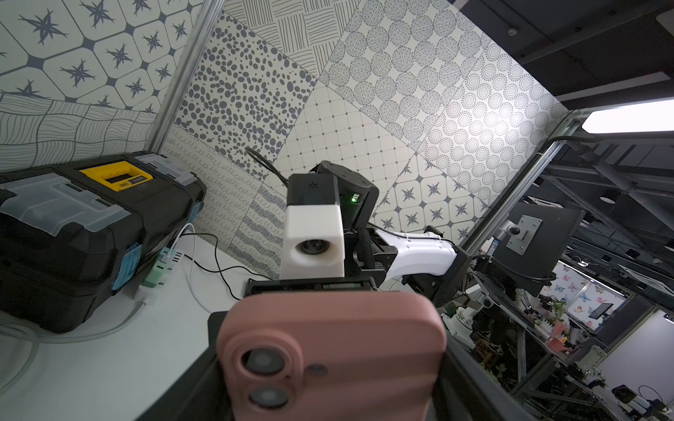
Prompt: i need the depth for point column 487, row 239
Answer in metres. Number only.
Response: 0.808

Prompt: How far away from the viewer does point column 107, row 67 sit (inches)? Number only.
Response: 20.0

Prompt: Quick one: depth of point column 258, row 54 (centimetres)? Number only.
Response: 70.2

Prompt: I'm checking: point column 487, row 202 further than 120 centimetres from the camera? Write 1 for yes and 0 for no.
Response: 0

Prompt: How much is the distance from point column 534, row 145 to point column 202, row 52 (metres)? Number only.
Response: 1.053

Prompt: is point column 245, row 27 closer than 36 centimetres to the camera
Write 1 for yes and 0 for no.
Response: 0

